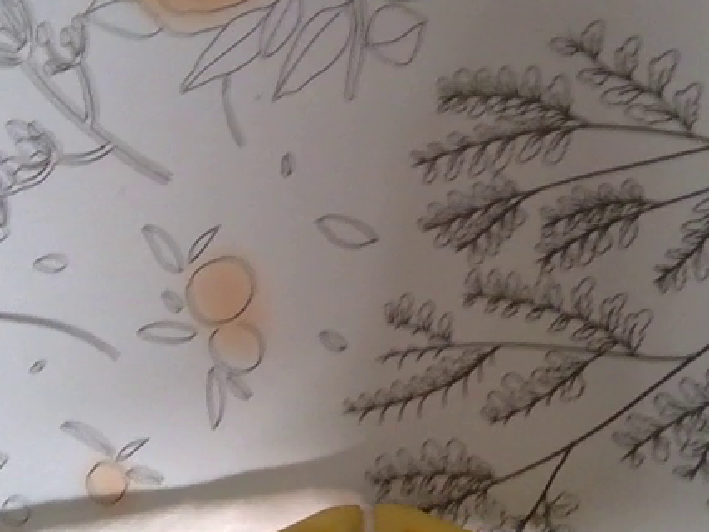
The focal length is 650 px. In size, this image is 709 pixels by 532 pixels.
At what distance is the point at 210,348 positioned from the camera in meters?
0.111

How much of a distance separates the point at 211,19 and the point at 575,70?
0.196 feet

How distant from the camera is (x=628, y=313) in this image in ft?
0.301

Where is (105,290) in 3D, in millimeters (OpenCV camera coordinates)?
(-45, 4, 117)

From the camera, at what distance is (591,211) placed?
0.306ft

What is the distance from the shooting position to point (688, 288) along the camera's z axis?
0.089m

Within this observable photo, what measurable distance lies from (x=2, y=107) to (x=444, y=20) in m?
0.084

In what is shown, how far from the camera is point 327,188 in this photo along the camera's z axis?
0.105m

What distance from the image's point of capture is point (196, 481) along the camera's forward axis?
11.2 cm

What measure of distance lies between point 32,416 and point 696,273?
0.117m

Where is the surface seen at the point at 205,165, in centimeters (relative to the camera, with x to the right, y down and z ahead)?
(-2.5, -1.7, 11.1)

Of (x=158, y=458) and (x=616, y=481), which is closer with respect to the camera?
(x=616, y=481)

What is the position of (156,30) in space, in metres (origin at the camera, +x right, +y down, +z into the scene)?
(-0.034, -0.041, 0.114)

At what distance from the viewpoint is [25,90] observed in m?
0.122

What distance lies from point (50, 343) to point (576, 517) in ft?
0.316

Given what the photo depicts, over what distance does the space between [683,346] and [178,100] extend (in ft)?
0.292

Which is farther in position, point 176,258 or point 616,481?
point 176,258

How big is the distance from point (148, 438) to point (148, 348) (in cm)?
1.6

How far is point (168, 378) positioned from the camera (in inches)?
4.46

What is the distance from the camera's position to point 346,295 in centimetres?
10.4

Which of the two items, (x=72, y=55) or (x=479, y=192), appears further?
(x=72, y=55)
